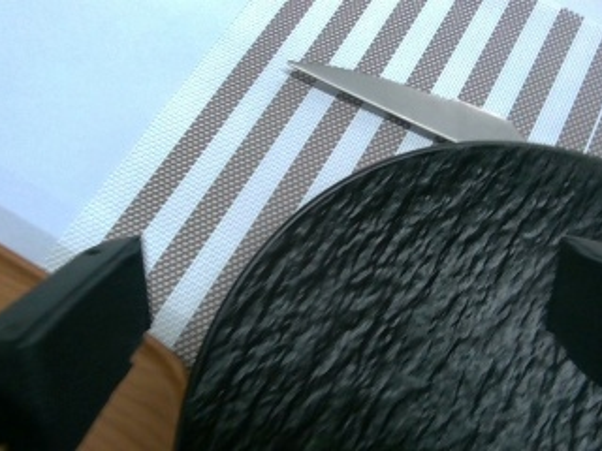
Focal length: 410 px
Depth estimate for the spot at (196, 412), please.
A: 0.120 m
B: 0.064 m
A

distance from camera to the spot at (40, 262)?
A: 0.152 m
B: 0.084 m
A

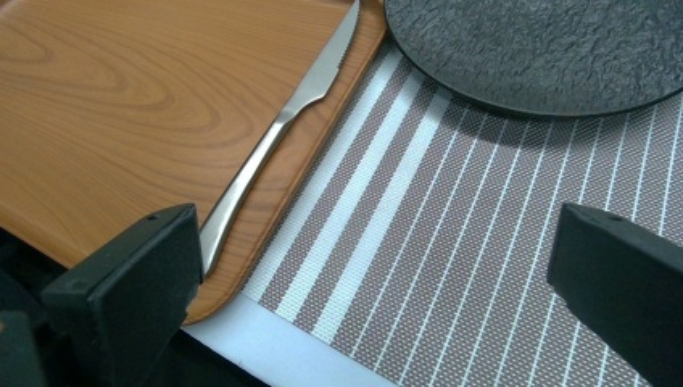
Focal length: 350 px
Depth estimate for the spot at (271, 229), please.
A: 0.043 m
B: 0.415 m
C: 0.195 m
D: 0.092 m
C

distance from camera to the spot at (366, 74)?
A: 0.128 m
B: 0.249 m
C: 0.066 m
B

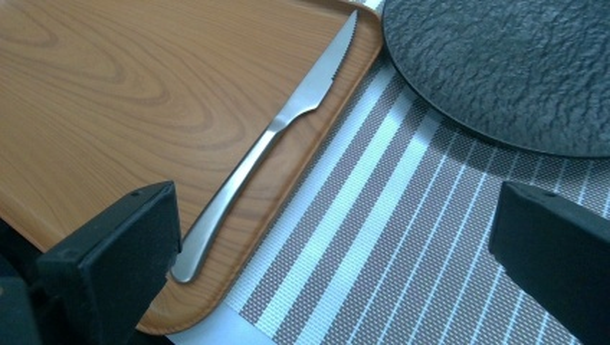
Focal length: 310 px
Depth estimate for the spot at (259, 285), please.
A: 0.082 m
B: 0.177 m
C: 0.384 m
B

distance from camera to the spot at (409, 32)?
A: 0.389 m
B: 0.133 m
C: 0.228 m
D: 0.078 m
C

